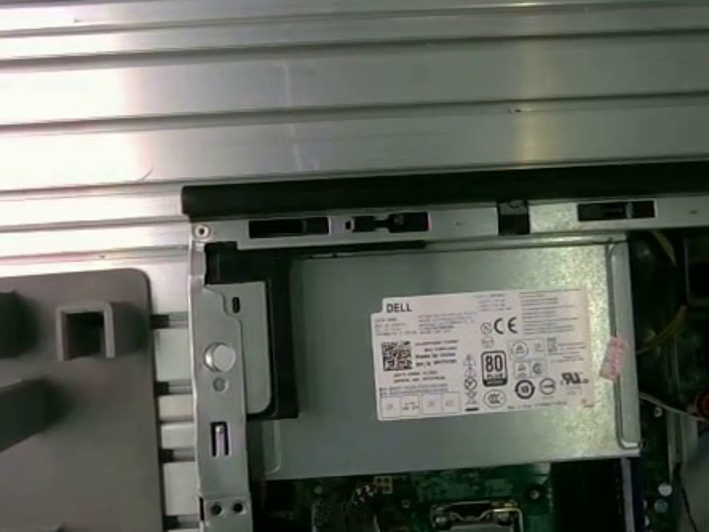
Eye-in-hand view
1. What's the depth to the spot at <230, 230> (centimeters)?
about 20.9 cm
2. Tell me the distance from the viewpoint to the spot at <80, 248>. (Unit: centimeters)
about 36.7 cm
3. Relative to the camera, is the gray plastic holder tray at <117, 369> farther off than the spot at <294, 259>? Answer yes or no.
yes
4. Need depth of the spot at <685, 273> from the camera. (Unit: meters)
about 0.236 m
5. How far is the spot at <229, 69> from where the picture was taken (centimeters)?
about 38.1 cm
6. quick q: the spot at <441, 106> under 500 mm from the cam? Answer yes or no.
yes
